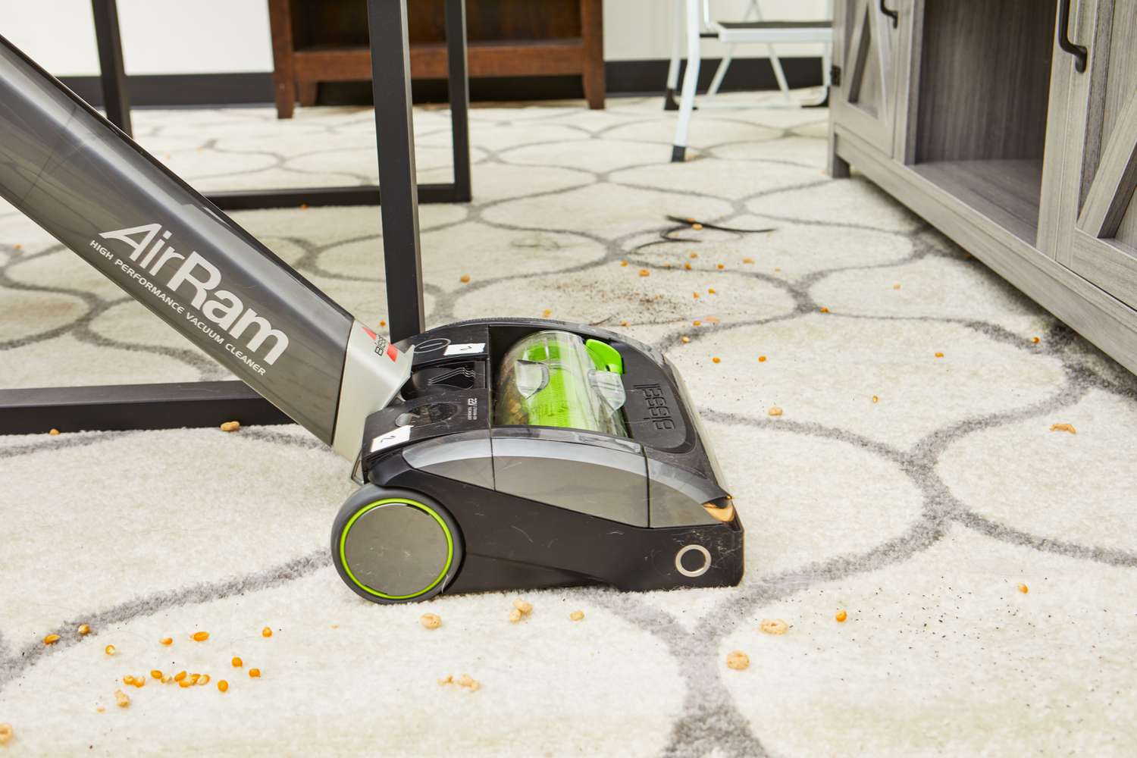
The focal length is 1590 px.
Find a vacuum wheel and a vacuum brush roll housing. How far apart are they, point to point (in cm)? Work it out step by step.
Vacuum wheel: pixel (395, 544), depth ≈ 99.1 cm
Vacuum brush roll housing: pixel (537, 469), depth ≈ 98.0 cm
Offset across the image ≈ 10.1 cm
Depth offset = 99.1 - 98.0 = 1.1 cm
Straight-line distance = √(offset across the image² + depth offset²) = √(10.1² + 1.1²) = 10.2 cm
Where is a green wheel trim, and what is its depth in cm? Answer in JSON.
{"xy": [405, 503], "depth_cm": 97.6}
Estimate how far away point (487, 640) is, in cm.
97.2
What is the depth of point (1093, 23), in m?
1.31
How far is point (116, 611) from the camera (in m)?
1.00
